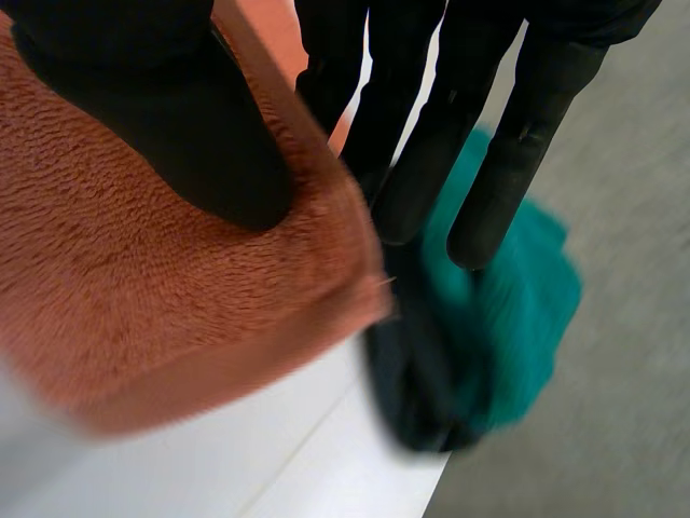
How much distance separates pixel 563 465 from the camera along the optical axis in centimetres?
79.3

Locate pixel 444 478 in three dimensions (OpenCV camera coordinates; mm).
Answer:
(239, 515, 974)

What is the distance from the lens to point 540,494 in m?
0.846

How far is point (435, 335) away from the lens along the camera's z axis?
284 millimetres

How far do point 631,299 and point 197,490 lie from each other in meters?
0.664

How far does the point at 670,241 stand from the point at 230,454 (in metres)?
0.635

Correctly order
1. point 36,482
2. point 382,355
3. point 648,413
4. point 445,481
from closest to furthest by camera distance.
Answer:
point 36,482 → point 382,355 → point 648,413 → point 445,481

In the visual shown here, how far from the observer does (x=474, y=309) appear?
9.78 inches

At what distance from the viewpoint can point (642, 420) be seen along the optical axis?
2.245 feet

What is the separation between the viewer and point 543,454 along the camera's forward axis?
808 millimetres

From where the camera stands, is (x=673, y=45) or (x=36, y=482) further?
(x=673, y=45)

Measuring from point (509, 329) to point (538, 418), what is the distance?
656 mm

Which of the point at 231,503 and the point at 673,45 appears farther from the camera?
the point at 673,45

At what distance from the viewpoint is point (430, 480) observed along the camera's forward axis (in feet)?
1.108

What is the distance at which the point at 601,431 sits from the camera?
729 mm

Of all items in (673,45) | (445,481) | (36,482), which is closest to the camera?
(36,482)

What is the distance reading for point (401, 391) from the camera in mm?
286

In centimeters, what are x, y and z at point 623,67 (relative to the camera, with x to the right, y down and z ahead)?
(35.8, -23.8, 53.3)

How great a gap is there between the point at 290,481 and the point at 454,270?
14.7 centimetres

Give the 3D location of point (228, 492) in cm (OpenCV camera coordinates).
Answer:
(-5.4, 11.3, 20.2)

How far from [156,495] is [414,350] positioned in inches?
6.62

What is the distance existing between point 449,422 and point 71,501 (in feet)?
0.731

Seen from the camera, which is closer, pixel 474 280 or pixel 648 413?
pixel 474 280
